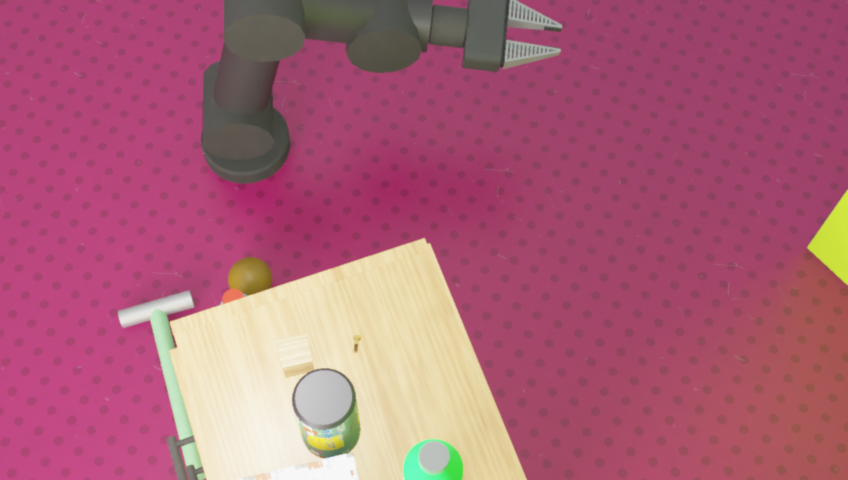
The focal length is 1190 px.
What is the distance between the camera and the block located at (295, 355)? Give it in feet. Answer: approximately 4.3 feet
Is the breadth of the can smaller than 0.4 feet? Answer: yes
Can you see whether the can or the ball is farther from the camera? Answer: the ball
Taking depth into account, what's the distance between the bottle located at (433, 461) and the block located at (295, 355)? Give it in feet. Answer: approximately 0.8 feet
